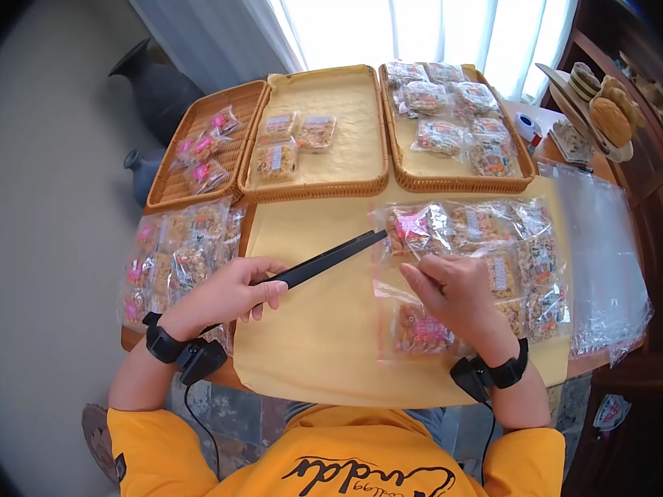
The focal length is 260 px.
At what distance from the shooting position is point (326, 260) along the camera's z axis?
0.315 metres

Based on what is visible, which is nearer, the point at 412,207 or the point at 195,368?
the point at 195,368

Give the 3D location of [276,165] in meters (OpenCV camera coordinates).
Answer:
(-0.090, -0.138, 0.398)

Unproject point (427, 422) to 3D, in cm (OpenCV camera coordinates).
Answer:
(17.8, 31.8, 36.3)

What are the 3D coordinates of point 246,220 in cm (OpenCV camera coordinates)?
(-14.5, -4.9, 41.9)

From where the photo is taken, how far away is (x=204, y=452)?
32.83 inches

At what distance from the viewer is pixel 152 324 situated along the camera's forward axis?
20.8 centimetres

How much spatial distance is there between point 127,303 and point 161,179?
294mm

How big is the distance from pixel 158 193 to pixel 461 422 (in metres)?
1.371

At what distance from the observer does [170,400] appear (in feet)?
3.126

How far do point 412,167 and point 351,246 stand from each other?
18.0 centimetres

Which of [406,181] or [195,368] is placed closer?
[195,368]

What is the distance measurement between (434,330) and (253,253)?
0.937ft

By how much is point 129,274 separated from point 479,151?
662 mm

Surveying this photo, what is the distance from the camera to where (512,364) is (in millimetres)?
208

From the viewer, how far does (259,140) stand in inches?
17.51

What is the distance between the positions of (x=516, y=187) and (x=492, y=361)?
0.281m

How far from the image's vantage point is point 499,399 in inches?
8.94

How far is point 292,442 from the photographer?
256 millimetres

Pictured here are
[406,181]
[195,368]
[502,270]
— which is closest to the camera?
[195,368]

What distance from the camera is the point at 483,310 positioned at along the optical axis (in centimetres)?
21.9

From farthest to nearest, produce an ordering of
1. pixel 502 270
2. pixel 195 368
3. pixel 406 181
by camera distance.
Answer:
pixel 406 181, pixel 502 270, pixel 195 368

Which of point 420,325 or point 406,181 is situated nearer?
point 420,325
